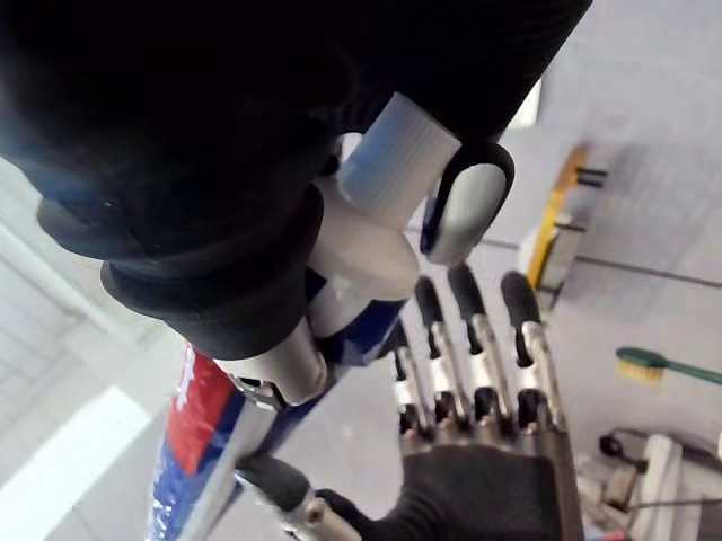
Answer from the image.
- Determine the physical width of the white cap at 404,151.
- approx. 2.6 cm
- Say the depth of the white cap at 404,151.
- approx. 8.1 cm
